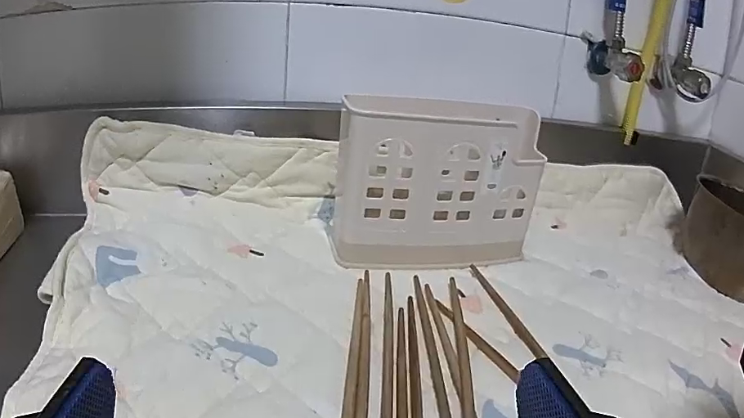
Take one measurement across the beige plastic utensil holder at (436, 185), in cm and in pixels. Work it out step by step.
True size: about 15.4 cm
Edges: (433, 266), (444, 101)
Apparent size = sqrt((444 - 433)^2 + (266 - 101)^2) = 165 px
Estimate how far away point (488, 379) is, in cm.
32.3
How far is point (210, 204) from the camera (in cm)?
50.5
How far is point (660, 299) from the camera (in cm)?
41.2
